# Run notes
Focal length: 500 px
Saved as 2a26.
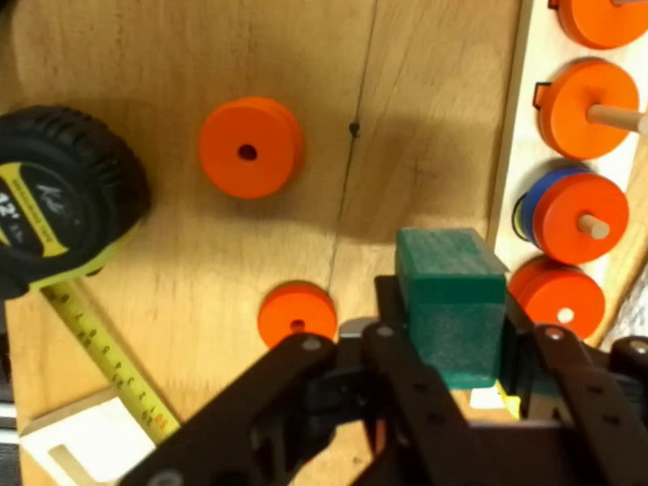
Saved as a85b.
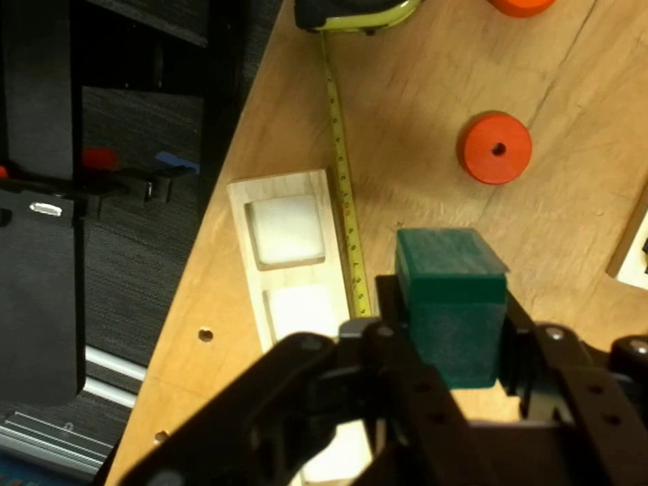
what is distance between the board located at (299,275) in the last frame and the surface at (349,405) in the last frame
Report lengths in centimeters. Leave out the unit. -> 16.7
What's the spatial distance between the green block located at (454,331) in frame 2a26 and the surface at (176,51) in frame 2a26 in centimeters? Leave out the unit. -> 14.7
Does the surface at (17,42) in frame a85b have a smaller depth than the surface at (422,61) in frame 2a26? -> No.
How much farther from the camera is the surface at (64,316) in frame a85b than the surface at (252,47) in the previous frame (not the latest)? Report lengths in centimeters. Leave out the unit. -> 20.7
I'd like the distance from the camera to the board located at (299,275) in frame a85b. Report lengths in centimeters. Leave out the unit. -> 28.4
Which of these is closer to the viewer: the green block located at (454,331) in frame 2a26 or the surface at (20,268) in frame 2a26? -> green block located at (454,331) in frame 2a26
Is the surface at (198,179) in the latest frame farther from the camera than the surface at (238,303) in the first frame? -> Yes.
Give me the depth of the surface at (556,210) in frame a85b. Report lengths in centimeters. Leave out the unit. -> 27.6
